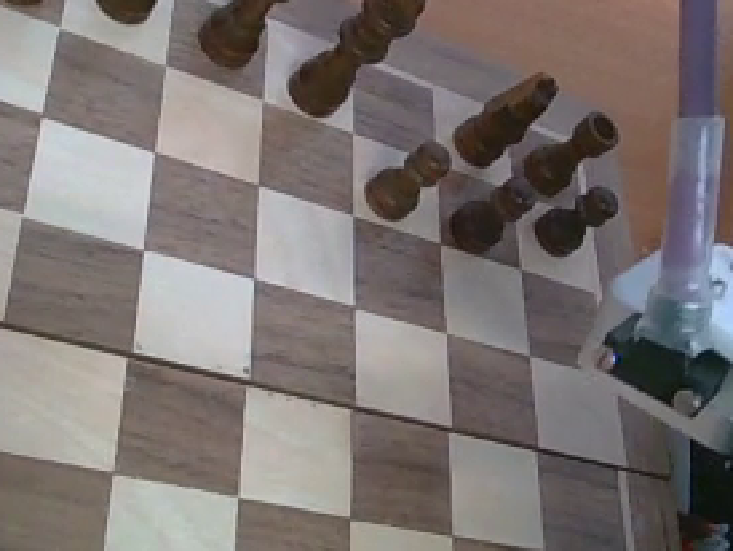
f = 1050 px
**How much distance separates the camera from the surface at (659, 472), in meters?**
0.327 m

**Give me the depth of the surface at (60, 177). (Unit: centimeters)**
25.6 cm

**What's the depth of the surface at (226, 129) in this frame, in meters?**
0.291 m

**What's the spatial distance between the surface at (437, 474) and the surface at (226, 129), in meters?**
0.110 m

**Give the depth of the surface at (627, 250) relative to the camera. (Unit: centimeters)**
36.6 cm

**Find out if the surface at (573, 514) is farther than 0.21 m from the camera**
yes

